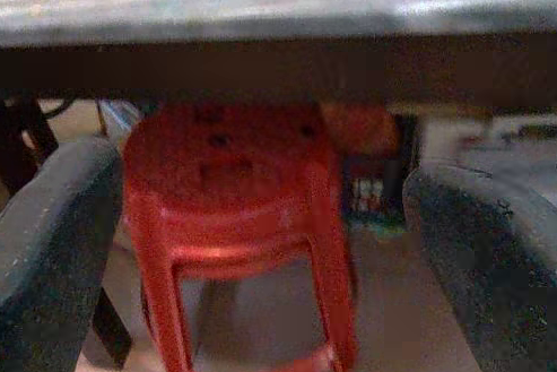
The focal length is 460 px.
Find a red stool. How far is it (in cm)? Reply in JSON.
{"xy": [240, 212], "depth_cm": 53.8}
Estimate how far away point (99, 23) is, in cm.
33.3
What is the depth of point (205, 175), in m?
0.577
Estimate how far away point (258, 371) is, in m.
0.853
